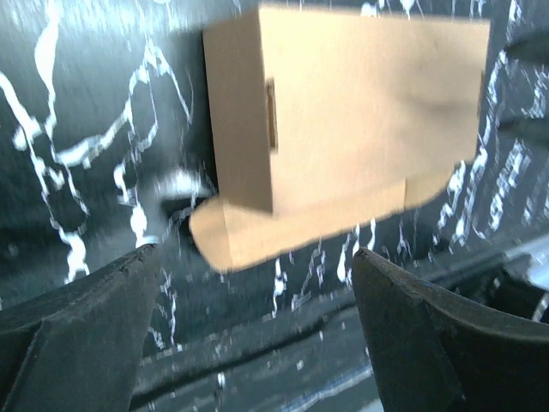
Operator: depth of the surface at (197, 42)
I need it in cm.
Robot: 18.9
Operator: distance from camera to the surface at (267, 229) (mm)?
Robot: 244
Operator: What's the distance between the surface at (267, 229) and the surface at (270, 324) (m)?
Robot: 0.082
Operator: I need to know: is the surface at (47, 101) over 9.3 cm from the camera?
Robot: yes
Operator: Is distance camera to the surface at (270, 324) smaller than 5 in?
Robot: no
